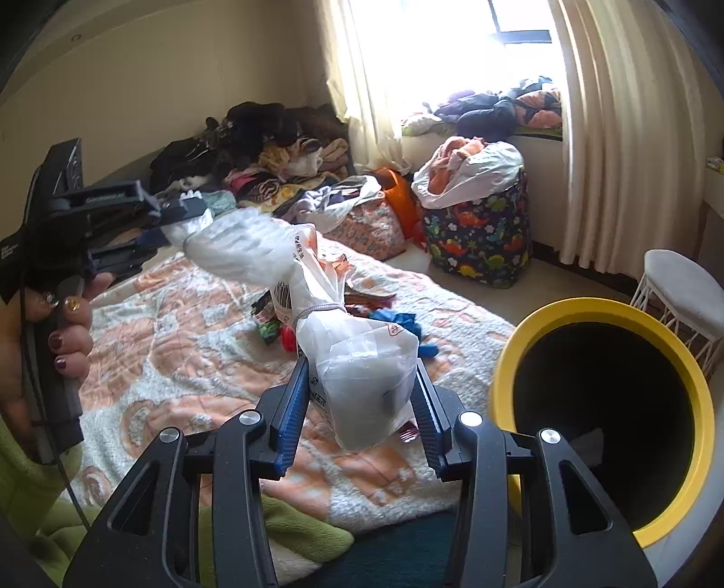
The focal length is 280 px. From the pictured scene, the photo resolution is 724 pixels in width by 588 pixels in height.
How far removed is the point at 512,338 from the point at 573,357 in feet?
0.394

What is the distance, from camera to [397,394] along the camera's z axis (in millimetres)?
100

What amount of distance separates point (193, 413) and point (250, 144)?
169.1 centimetres

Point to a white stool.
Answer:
[683,284]

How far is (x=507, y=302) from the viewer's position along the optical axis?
3.442 feet

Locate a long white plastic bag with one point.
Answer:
(316, 290)

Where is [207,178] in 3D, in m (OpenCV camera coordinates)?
(-0.945, -0.733, 1.416)

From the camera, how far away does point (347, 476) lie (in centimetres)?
17.8

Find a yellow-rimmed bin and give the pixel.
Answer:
[606, 407]

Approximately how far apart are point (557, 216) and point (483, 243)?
0.448 m

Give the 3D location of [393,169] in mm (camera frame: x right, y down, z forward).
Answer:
(199, -773, 1557)

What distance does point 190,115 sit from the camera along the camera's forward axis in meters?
1.604

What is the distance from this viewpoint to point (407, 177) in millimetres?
1666

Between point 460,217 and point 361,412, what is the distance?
1.069m

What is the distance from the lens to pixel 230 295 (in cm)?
42.4

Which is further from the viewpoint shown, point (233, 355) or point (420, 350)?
point (233, 355)

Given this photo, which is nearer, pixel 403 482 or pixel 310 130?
pixel 403 482

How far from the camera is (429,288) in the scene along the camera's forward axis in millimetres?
375

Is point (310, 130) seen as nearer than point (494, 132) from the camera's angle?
No

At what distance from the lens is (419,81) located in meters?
1.539
